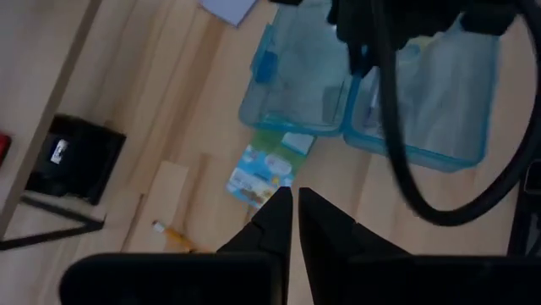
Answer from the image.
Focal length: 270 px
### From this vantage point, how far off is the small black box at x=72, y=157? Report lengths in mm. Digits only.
353

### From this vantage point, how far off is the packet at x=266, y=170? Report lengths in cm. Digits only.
34.1

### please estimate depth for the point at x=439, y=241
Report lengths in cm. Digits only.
35.2

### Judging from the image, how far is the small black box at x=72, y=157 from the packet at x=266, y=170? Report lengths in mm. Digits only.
255

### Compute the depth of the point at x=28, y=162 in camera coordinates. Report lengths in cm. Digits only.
23.5

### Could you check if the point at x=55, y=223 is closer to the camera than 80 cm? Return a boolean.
true

